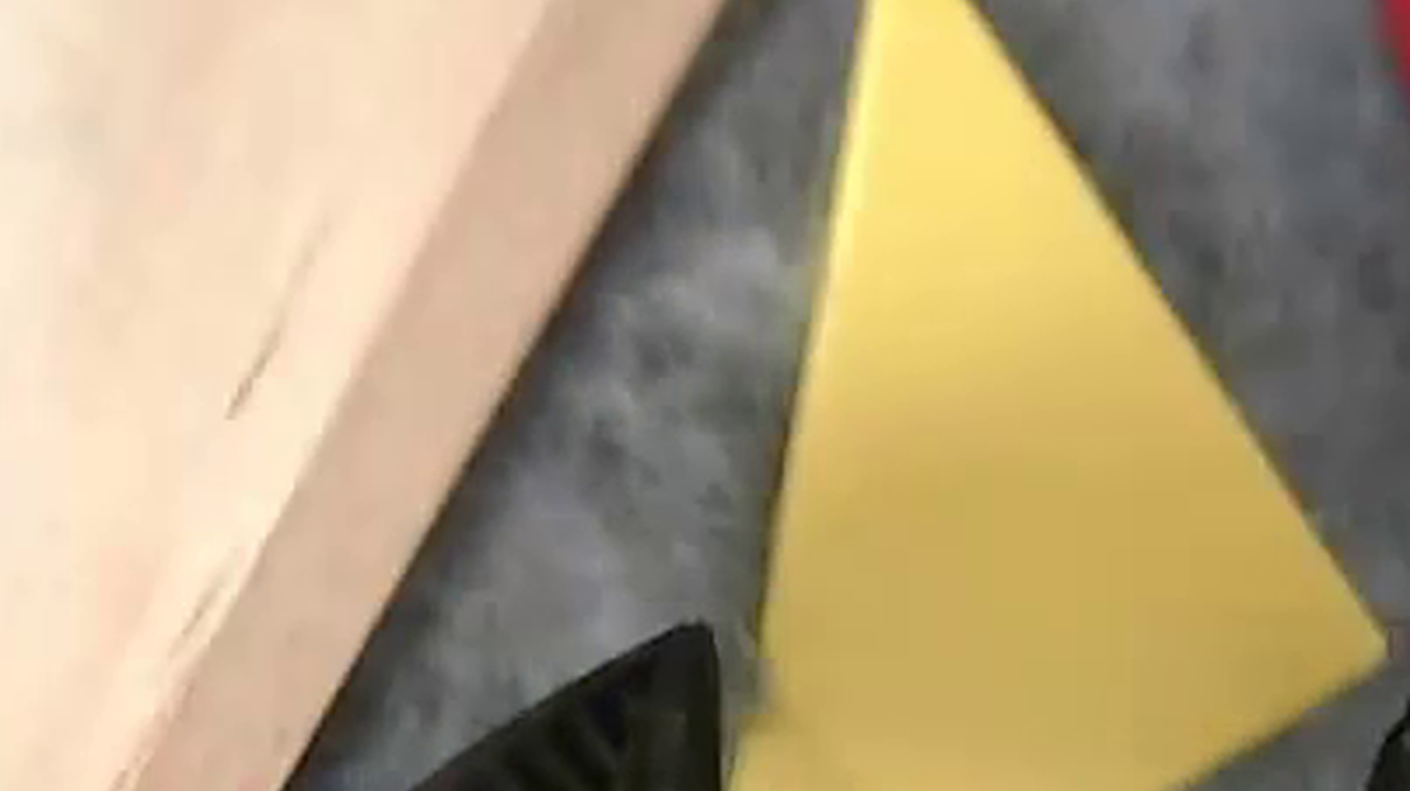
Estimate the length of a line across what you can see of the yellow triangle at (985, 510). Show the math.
Real size ≈ 4.2 cm
Opposite edges: (782, 476), (1341, 571)
Size in the image = √((1341 − 782)² + (571 − 476)²) = 567 px
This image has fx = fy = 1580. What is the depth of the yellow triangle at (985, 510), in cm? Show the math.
Depth = focal length × real size ÷ size in the image = 1580 × 4.2 ÷ 567 = 11.7 cm
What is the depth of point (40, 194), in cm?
11.6
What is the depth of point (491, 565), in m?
0.13
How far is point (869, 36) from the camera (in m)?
0.10
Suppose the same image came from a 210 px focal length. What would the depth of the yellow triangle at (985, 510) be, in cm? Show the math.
Depth = focal length × real size ÷ size in the image = 210 × 4.2 ÷ 567 = 1.6 cm
